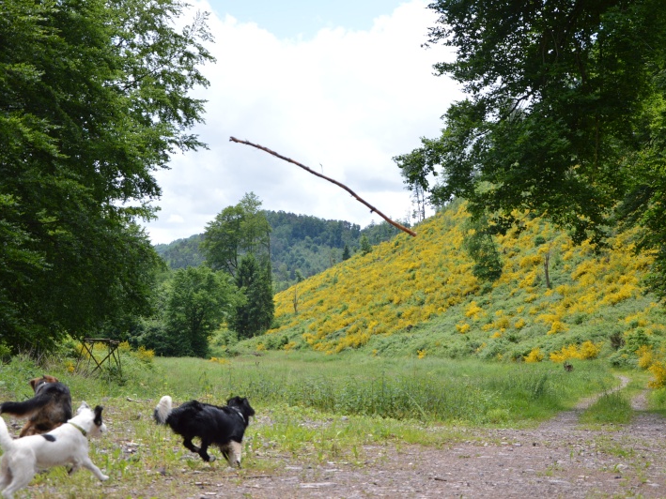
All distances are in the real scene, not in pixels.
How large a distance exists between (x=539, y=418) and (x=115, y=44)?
18.8m

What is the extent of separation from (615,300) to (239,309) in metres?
39.7

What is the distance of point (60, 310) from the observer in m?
14.7

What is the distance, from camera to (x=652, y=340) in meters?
24.0

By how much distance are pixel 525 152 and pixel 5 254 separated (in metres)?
10.8

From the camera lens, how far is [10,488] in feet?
13.5

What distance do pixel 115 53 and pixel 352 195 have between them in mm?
15405

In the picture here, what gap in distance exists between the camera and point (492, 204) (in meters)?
13.4

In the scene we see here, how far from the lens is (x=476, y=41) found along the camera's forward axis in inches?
524

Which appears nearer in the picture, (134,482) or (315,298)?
(134,482)

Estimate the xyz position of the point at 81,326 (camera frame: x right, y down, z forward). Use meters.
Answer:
(-7.19, 2.22, 15.49)

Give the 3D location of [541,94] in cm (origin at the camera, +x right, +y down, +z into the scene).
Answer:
(461, -344, 1200)

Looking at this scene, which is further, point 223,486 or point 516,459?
point 516,459

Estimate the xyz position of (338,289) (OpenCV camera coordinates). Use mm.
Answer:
(671, 4740, 64250)

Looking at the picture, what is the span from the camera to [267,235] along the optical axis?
76805 millimetres

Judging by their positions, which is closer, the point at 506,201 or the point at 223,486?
the point at 223,486

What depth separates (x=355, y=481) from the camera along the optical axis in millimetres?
6133

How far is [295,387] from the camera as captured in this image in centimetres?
1475

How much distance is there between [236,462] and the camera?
6354mm

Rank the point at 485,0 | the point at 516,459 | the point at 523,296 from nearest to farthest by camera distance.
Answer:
the point at 516,459
the point at 485,0
the point at 523,296

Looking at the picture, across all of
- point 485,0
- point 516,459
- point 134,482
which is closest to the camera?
point 134,482

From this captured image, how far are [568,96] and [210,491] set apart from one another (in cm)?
972

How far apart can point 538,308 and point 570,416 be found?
22.0 metres
